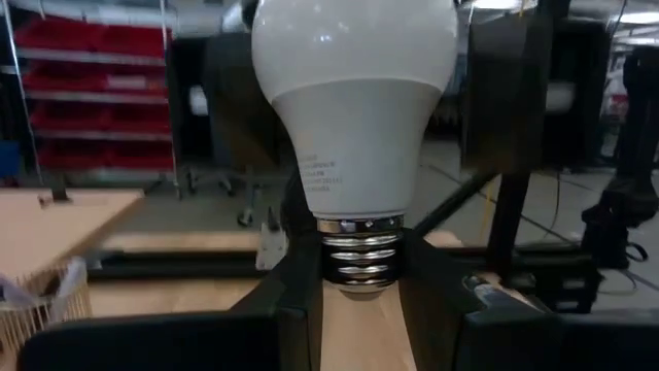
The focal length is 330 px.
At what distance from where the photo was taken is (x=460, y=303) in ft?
0.20

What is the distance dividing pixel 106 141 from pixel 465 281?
3.72 metres

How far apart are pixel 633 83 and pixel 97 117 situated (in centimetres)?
363.1

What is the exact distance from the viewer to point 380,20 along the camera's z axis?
76mm

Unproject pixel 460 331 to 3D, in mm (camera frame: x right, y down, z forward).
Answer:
(24, 26, 61)

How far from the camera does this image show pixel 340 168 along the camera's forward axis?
0.291ft

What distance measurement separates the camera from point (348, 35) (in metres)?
0.08

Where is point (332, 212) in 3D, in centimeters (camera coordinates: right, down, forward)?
(0.0, 0.7, 9.3)

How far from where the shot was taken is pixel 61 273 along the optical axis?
370 mm

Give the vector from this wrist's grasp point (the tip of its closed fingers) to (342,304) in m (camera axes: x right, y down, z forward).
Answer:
(0.006, 0.159, 0.401)

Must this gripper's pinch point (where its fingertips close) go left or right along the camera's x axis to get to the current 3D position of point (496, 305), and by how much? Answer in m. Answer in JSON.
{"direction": "right", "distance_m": 0.020}

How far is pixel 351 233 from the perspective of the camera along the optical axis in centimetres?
9.2

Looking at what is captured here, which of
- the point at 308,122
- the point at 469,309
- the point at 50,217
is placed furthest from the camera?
the point at 50,217

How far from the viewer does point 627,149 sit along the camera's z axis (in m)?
0.62

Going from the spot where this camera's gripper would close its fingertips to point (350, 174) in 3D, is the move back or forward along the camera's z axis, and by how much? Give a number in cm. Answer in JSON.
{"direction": "back", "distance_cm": 2.1}

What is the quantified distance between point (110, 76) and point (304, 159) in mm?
3651

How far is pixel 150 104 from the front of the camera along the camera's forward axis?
10.052ft

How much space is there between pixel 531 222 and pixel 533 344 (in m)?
3.19

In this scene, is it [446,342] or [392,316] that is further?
[392,316]

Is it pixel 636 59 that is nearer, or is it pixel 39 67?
pixel 636 59

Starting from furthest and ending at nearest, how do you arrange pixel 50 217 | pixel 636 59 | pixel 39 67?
1. pixel 39 67
2. pixel 50 217
3. pixel 636 59

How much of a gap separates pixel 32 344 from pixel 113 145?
369.9 cm

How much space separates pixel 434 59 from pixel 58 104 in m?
3.83

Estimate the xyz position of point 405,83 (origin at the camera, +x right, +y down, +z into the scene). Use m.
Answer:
(0.018, -0.026, 0.082)

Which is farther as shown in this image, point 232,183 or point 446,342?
point 232,183

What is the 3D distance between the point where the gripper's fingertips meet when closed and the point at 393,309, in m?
0.43

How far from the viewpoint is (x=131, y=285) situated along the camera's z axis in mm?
522
